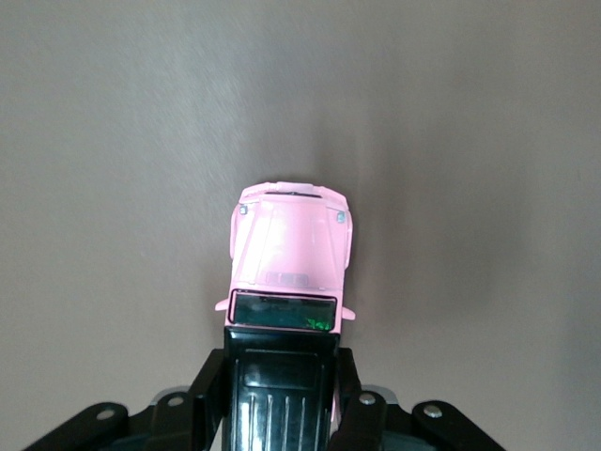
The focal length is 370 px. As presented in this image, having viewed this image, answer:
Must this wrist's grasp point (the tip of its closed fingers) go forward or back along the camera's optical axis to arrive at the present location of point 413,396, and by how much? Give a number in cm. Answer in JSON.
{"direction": "forward", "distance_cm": 2.8}

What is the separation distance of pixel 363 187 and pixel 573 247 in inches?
4.20

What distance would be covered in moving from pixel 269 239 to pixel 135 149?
0.260 feet

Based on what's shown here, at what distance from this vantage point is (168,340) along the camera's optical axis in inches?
7.28

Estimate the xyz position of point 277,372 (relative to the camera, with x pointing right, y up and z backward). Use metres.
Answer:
(-0.009, -0.052, -0.132)

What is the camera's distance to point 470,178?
16.9 cm

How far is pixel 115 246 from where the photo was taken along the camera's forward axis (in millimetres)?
175

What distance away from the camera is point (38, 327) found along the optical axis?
183mm

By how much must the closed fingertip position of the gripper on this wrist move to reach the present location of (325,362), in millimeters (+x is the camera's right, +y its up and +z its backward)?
(18, 14, 31)

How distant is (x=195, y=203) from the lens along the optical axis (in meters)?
0.171

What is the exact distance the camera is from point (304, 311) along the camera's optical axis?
13.4 centimetres

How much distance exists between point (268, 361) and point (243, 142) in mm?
95

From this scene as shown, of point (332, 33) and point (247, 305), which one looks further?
point (332, 33)

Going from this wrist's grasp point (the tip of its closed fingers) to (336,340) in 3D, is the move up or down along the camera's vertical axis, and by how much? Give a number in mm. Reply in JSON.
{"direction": "up", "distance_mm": 22}

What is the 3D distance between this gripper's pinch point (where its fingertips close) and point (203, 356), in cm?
4.7

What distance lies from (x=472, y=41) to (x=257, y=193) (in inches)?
4.48

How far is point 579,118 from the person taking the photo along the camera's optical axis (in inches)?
6.41

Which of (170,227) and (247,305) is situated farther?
(170,227)

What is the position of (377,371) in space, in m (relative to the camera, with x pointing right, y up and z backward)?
(0.039, -0.074, -0.188)

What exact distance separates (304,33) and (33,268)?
17.0 cm

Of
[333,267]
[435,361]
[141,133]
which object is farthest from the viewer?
[435,361]

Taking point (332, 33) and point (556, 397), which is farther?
point (556, 397)

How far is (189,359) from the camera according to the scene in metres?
0.187

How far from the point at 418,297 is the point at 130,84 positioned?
0.548 ft

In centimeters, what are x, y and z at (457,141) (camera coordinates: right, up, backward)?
(7.0, 4.0, -16.5)

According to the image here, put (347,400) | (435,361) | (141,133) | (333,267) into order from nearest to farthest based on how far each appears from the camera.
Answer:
(347,400) < (333,267) < (141,133) < (435,361)

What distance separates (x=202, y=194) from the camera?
0.558 feet
